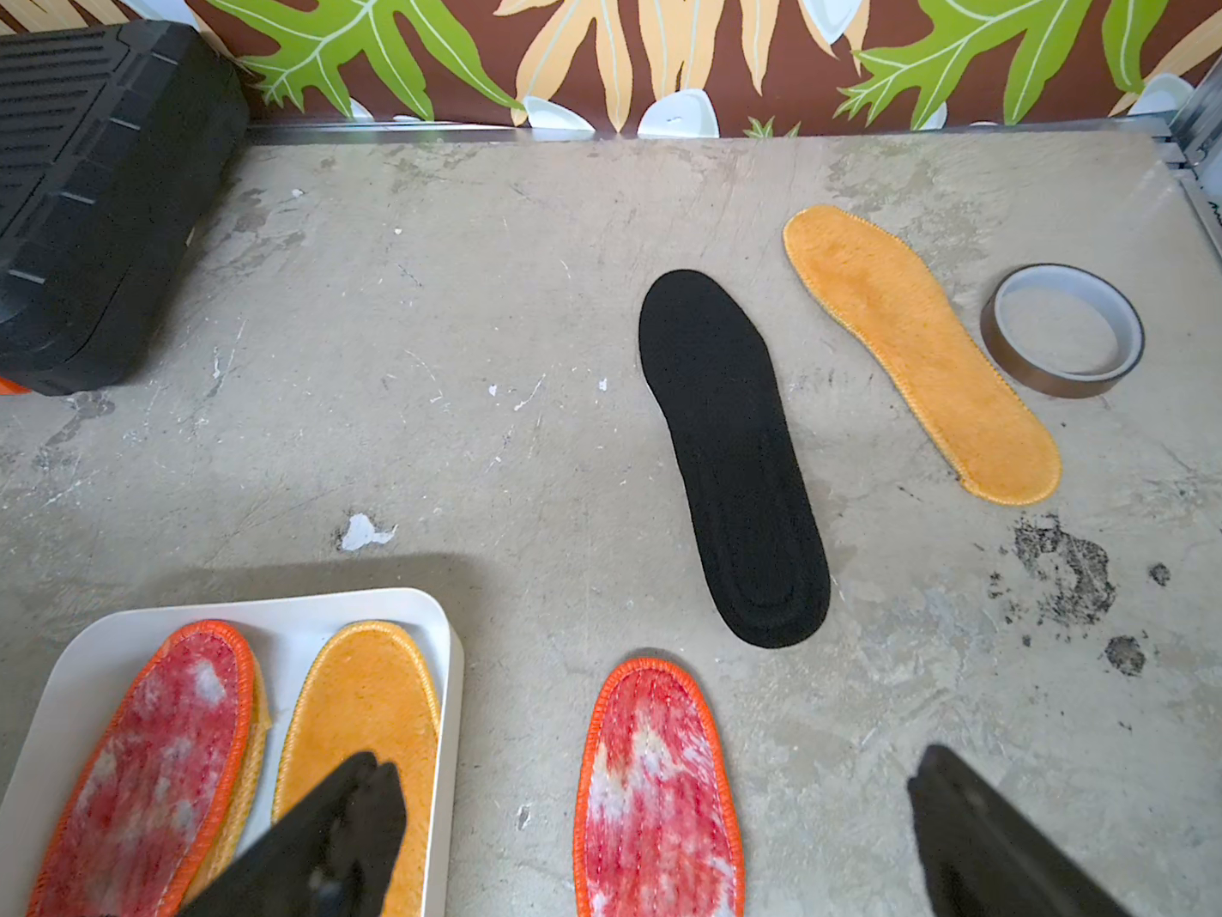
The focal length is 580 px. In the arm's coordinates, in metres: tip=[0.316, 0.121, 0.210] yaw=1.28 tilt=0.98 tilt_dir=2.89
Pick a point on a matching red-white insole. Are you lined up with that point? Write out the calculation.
Matching red-white insole: pixel (657, 866)
Spot straight below the gripper: (670, 799)
Offset right in the image ~ -0.006 m
Offset up in the image ~ -0.025 m
Image right, in the arm's axes = (cos(yaw), sin(yaw)) = (cos(1.28), sin(1.28)) = (0.287, 0.958)
Image up, in the arm's axes = (-sin(yaw), cos(yaw)) = (-0.958, 0.287)
Move = offset right * image right + offset up * image up = -0.006 * (0.287, 0.958) + (-0.025) * (-0.958, 0.287) = (0.022, -0.013) m
Target = tip + move = (0.316, 0.121) + (0.022, -0.013) = (0.338, 0.108) m
Length of the move = sqrt(0.022**2 + (-0.013)**2) = 0.026 m
Lined up (within 0.02 m)? 0.026 >= 0.02, so no
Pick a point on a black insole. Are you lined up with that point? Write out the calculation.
Black insole: pixel (735, 464)
Spot straight below the gripper: (670, 799)
Offset right in the image ~ 0.039 m
Offset up in the image ~ 0.157 m
Image right, in the arm's axes = (cos(yaw), sin(yaw)) = (cos(1.28), sin(1.28)) = (0.287, 0.958)
Image up, in the arm's axes = (-sin(yaw), cos(yaw)) = (-0.958, 0.287)
Move = offset right * image right + offset up * image up = 0.039 * (0.287, 0.958) + 0.157 * (-0.958, 0.287) = (-0.139, 0.082) m
Target = tip + move = (0.316, 0.121) + (-0.139, 0.082) = (0.177, 0.203) m
Length of the move = sqrt((-0.139)**2 + 0.082**2) = 0.161 m
Lined up (within 0.02 m)? 0.161 >= 0.02, so no
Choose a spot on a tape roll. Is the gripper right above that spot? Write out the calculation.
Tape roll: pixel (1062, 331)
Spot straight below the gripper: (670, 799)
Offset right in the image ~ 0.251 m
Offset up in the image ~ 0.244 m
Image right, in the arm's axes = (cos(yaw), sin(yaw)) = (cos(1.28), sin(1.28)) = (0.287, 0.958)
Image up, in the arm's axes = (-sin(yaw), cos(yaw)) = (-0.958, 0.287)
Move = offset right * image right + offset up * image up = 0.251 * (0.287, 0.958) + 0.244 * (-0.958, 0.287) = (-0.162, 0.310) m
Target = tip + move = (0.316, 0.121) + (-0.162, 0.310) = (0.154, 0.431) m
Length of the move = sqrt((-0.162)**2 + 0.310**2) = 0.350 m
Lined up (within 0.02 m)? 0.350 >= 0.02, so no
